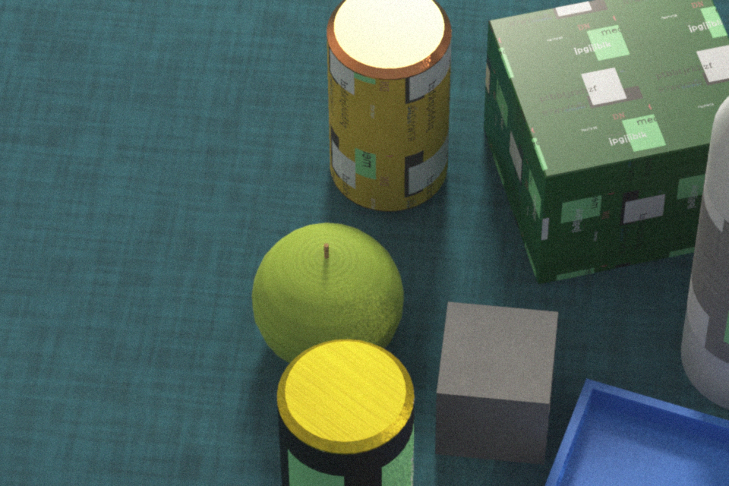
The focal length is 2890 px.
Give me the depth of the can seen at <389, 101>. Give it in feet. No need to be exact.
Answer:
5
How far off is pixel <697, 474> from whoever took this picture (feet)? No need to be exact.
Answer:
5
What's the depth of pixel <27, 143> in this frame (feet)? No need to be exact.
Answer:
5
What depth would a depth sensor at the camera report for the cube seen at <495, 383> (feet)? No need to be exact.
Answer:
5
